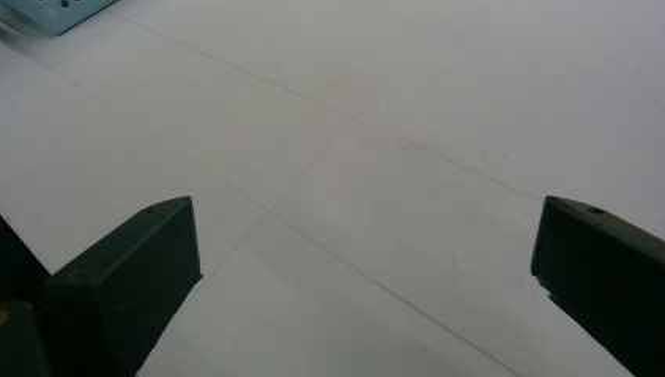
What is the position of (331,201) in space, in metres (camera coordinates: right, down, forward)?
(0.000, 0.008, 0.214)

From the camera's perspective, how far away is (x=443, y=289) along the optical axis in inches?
6.96

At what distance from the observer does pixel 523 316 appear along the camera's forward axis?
0.543ft

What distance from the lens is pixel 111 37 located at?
355mm

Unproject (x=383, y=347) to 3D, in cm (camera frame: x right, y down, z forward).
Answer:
(2.5, 7.7, 16.6)

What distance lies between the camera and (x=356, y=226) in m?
0.20

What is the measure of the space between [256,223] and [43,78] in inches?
11.46

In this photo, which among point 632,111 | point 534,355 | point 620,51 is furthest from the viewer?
point 620,51

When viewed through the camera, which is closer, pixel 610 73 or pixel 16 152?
pixel 610 73

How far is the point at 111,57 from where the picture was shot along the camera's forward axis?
1.098 ft

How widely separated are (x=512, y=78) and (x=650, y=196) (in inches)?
4.54

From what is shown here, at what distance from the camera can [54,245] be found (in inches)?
8.76

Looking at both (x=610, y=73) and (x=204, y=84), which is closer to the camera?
(x=610, y=73)

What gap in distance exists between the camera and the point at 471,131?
231mm

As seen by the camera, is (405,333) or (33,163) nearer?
(405,333)

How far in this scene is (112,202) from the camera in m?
0.24

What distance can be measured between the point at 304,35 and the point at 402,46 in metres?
0.09

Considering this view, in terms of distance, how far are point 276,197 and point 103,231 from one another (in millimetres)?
117

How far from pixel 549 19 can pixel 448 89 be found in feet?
0.39

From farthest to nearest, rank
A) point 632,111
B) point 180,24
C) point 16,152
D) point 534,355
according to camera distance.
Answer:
1. point 180,24
2. point 16,152
3. point 632,111
4. point 534,355

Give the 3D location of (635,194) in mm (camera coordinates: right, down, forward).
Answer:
(172, 4, 193)

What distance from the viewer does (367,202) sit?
0.692 feet

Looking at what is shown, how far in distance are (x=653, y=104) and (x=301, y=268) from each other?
25.2 centimetres
